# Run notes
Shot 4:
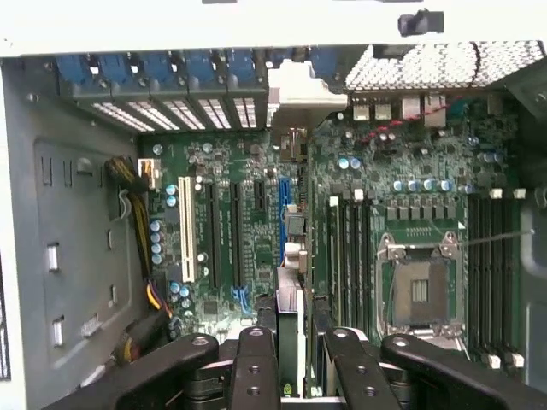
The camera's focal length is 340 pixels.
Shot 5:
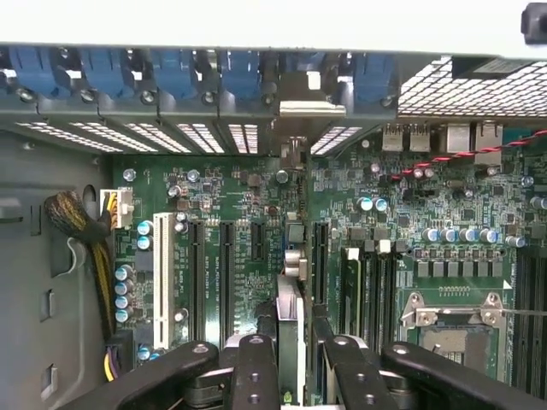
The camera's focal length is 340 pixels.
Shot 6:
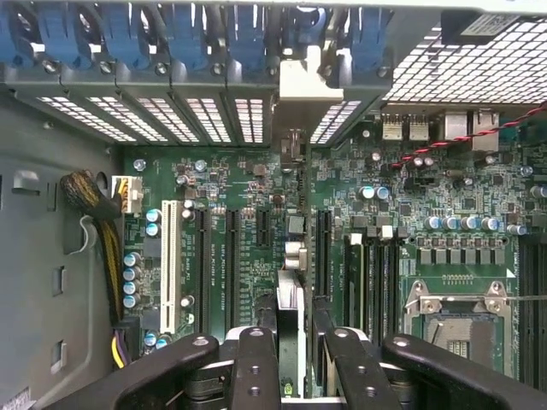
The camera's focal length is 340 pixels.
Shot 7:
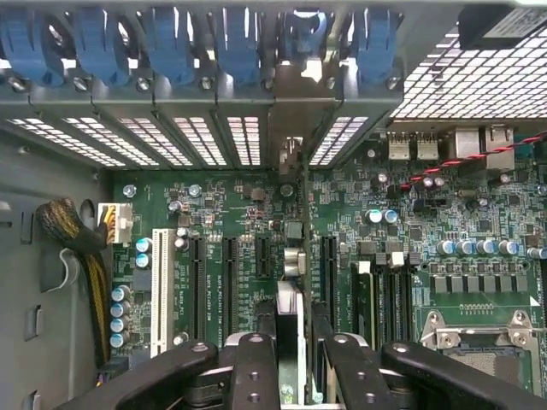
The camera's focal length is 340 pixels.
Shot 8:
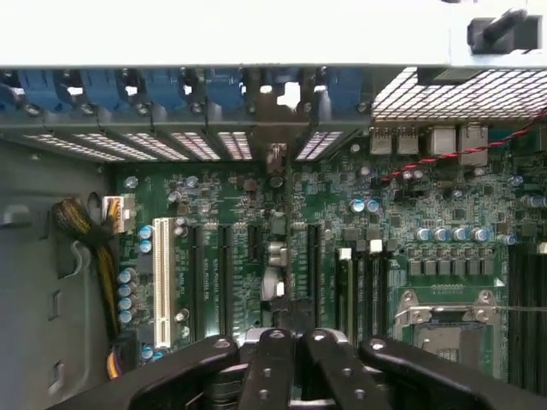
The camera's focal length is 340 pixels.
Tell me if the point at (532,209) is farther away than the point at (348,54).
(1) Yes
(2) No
1
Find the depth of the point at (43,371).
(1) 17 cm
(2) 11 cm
1
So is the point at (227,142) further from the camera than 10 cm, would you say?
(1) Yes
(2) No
1
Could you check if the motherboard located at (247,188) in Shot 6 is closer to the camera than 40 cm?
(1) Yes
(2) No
1
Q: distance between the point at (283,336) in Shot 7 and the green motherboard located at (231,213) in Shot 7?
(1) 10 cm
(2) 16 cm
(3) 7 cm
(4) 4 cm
1
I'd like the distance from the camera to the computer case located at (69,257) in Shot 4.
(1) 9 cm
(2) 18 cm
2
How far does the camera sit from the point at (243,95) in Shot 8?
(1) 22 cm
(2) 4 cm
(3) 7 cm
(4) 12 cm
4
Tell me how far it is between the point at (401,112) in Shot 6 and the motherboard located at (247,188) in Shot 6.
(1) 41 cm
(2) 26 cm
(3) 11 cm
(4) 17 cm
3
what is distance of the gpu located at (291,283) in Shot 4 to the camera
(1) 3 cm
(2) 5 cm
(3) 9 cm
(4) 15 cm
4
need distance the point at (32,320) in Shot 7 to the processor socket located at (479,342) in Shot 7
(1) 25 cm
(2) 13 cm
1
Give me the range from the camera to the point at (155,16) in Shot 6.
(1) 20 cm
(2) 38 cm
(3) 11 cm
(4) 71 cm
3
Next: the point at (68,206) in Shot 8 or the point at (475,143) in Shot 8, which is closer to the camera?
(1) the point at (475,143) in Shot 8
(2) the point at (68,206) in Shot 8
2
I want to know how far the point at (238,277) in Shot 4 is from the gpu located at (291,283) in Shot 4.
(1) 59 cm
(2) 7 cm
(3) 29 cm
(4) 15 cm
4
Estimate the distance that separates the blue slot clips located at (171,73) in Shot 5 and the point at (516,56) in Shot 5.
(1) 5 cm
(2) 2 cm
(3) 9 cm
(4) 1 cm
3
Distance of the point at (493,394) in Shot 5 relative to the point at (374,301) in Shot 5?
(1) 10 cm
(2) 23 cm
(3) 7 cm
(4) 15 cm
4
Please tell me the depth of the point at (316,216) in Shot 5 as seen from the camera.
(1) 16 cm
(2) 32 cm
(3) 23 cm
3
